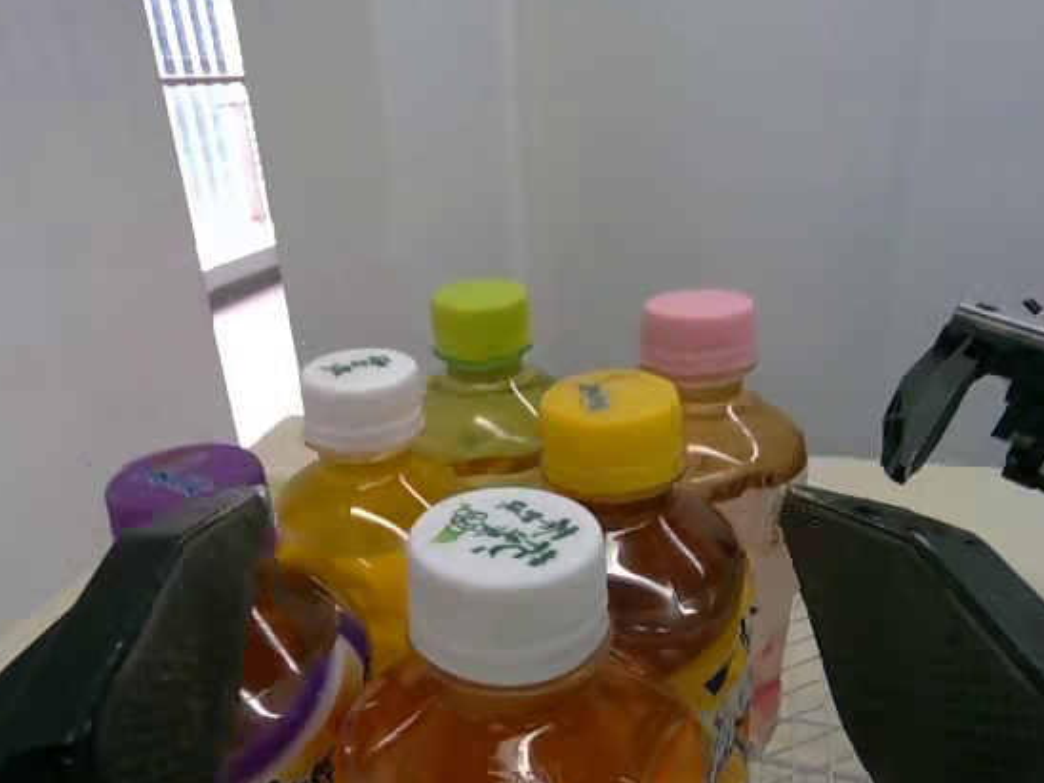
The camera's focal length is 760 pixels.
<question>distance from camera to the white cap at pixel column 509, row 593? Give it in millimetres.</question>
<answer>95</answer>
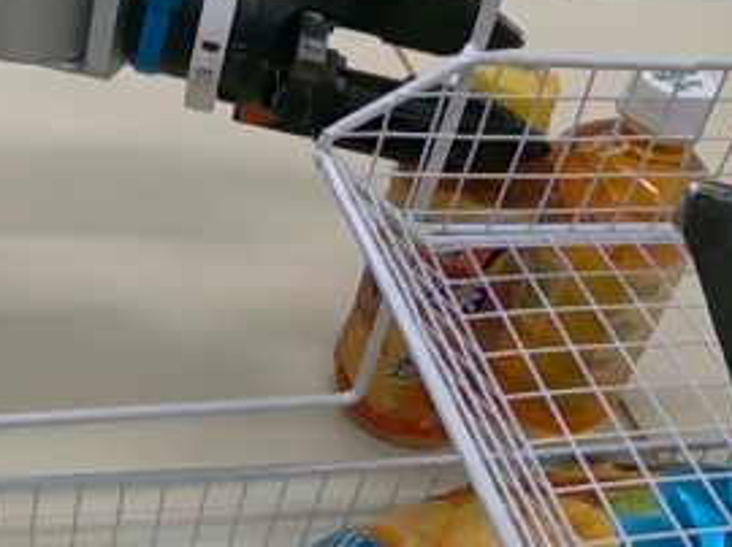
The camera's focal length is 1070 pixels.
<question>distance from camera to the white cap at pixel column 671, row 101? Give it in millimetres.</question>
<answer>353</answer>
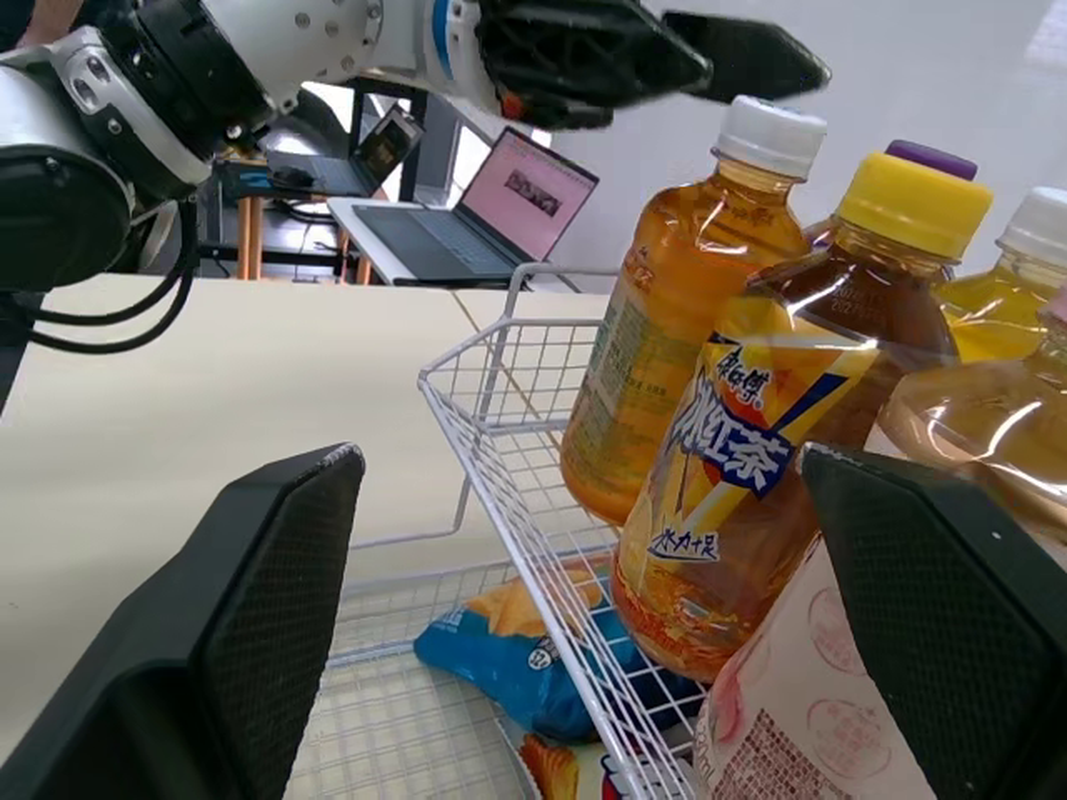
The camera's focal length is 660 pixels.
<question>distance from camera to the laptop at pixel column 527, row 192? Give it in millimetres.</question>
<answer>1278</answer>
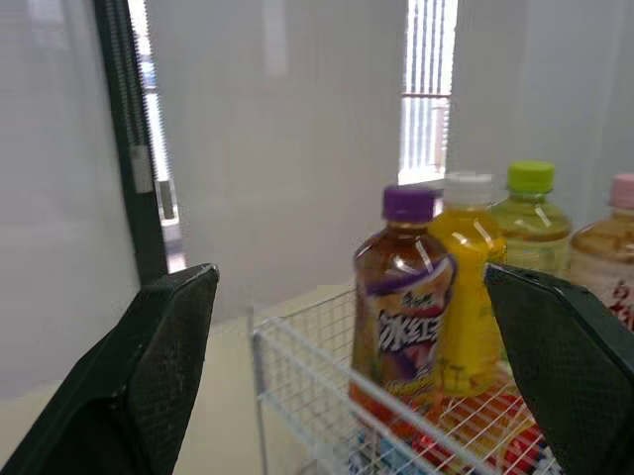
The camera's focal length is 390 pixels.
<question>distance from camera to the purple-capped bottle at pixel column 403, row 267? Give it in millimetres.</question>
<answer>207</answer>
